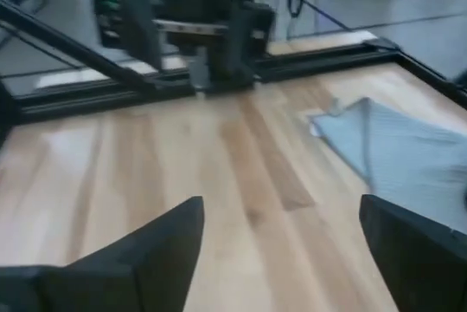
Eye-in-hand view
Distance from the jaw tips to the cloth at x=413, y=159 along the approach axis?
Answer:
9.9 in
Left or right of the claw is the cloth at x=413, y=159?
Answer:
right
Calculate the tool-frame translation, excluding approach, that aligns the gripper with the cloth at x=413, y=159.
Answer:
7.8 in to the right; 3.0 in down
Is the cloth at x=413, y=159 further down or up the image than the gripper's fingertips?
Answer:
up
